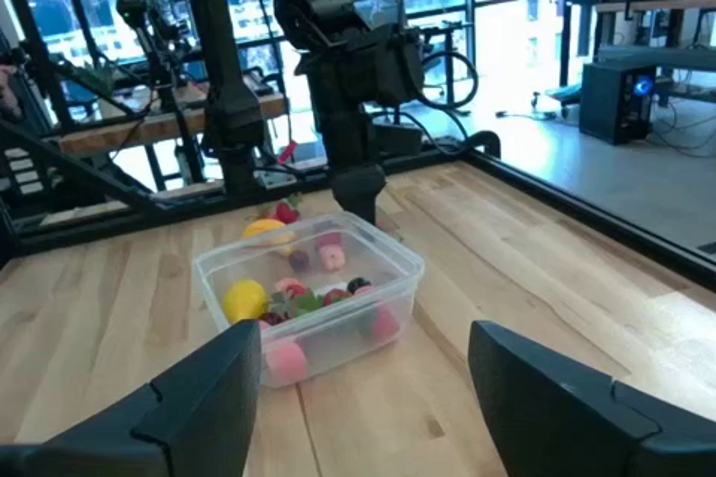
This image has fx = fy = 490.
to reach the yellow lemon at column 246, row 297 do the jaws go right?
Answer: no
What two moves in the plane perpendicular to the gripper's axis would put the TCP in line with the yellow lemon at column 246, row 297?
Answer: left 8.7 centimeters and down 12.7 centimeters
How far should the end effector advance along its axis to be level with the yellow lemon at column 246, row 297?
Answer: ~29.8 centimeters
